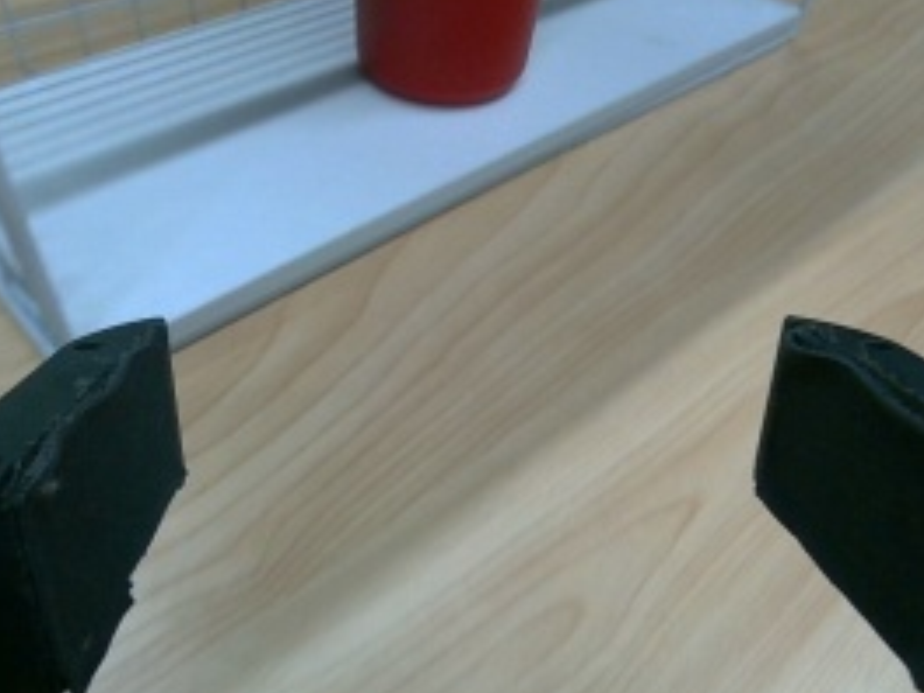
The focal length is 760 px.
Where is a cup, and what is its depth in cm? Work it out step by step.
Pixel: (449, 22)
Endpoints: (358, 35), (530, 35)
Size in pixels = 530 - 358 = 172 px
Actual size ≈ 7.0 cm
Distance from the camera = focal length × actual size / size in pixels = 760 × 7.0 / 172 = 30.9 cm
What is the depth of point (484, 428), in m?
0.23
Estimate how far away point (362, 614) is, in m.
0.19
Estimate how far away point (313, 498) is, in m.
0.21
